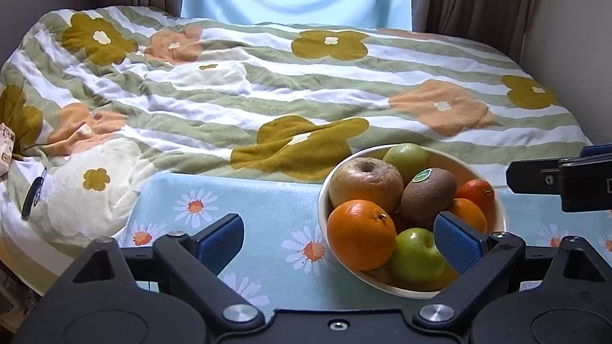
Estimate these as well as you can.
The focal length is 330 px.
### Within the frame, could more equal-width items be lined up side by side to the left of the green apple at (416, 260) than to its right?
yes

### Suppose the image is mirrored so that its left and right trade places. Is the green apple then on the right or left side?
left

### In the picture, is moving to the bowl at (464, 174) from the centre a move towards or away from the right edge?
towards

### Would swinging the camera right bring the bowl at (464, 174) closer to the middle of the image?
yes

